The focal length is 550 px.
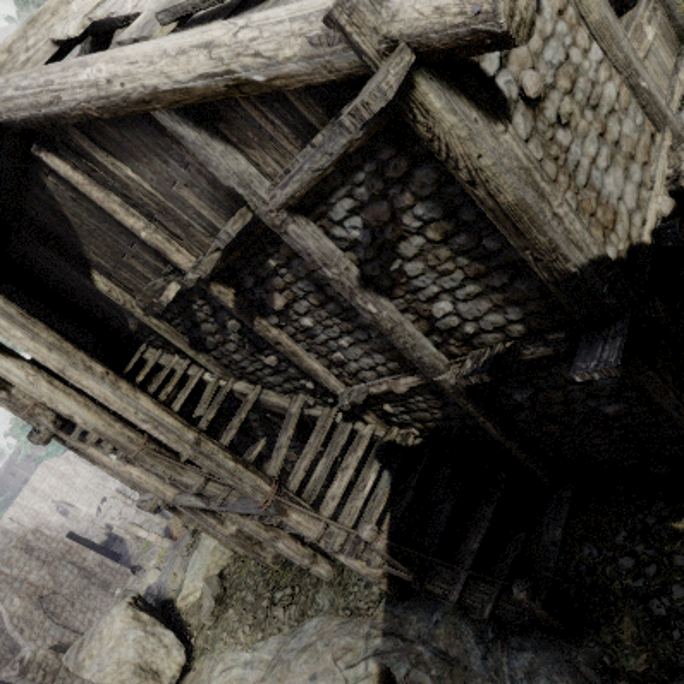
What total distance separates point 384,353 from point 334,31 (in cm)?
403

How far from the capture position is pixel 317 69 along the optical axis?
467 centimetres

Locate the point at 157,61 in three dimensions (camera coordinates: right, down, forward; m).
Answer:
(-1.64, -2.48, 5.59)

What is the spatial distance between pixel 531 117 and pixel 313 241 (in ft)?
8.26

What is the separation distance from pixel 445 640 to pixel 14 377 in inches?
307

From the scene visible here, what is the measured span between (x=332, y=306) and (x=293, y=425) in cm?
313

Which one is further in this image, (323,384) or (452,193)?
(323,384)

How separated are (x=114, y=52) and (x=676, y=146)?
5.96 meters

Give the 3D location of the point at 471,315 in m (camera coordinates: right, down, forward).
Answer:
(1.45, -0.26, 6.09)

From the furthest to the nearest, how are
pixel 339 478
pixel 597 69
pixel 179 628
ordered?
pixel 179 628 > pixel 339 478 > pixel 597 69

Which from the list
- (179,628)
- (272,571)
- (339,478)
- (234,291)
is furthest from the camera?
(179,628)

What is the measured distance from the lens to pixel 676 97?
6748 millimetres

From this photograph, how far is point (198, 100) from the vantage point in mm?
5601

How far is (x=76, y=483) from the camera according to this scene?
191 ft

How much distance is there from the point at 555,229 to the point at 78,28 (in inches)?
254

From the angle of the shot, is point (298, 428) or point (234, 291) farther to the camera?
point (298, 428)

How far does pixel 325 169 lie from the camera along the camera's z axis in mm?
5474

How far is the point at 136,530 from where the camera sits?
30841 millimetres

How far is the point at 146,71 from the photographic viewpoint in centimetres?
568

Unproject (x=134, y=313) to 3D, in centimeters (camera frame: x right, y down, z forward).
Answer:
(-360, -40, 1019)

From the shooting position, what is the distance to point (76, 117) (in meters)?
6.66

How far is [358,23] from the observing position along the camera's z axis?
4.22 meters

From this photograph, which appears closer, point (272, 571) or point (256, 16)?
point (256, 16)
